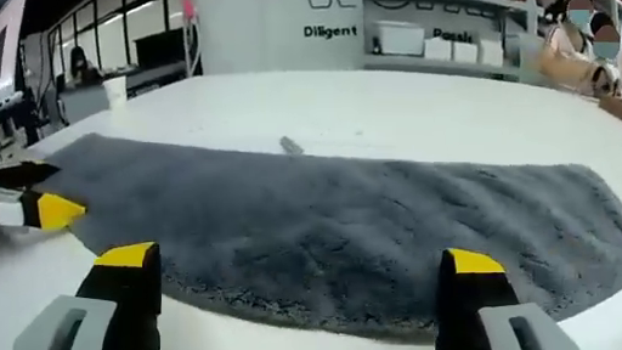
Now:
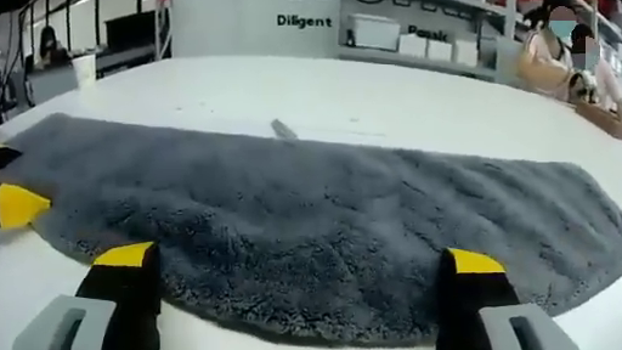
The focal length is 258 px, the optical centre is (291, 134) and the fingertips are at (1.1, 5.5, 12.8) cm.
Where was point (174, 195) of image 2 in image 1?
[189, 204]
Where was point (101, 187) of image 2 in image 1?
[128, 197]
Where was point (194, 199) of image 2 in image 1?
[205, 208]
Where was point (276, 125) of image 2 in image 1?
[284, 142]
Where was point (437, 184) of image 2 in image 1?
[424, 193]
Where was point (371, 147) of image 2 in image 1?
[364, 160]
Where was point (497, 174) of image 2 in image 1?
[490, 181]
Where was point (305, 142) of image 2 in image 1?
[307, 157]
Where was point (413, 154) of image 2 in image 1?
[402, 165]
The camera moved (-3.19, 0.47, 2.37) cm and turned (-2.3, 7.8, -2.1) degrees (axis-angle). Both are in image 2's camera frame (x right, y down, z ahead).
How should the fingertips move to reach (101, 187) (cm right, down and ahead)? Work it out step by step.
In image 1: (128, 197)
Lens distortion: too large to triangulate
Depth ≈ 15.2 cm
Right of the camera ≈ -14.3 cm
Down from the camera ≈ 4.0 cm
Offset = (right, down, depth) − fingertips = (-14.3, 4.0, 15.2) − (1.1, 5.5, 12.8) = (-15.4, -1.5, 2.4) cm
If I closed now, would that point be between the fingertips? no
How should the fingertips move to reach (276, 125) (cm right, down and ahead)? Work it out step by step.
In image 1: (284, 142)
Lens distortion: small
With the camera's turn undone = (284, 142) rotated by (2.3, -7.8, 2.1) degrees = (248, 131)
Shift in x = 248 − 276 = -28 px
Pixels from centre = 248 − 291 = -43 px
Depth = (focal length × move right − pixels from centre × move ahead) / shift = (258 × (-3.19) − (-43) × 2.37) / (-28) = (-823.02 − (-101.91)) / (-28) = -721.11 / (-28) = 25.8 cm
Right of the camera = (x − centre x) × depth / focal length = (276 − 291) × 25.8 / 258 = -1.5 cm
Down from the camera = (y − centre y) × depth / focal length = (125 − 134) × 25.8 / 258 = -0.9 cm
Offset = (right, down, depth) − fingertips = (-1.5, -0.9, 25.8) − (1.1, 5.5, 12.8) = (-2.6, -6.4, 13.0) cm
If I closed now, would that point be between the fingertips? no
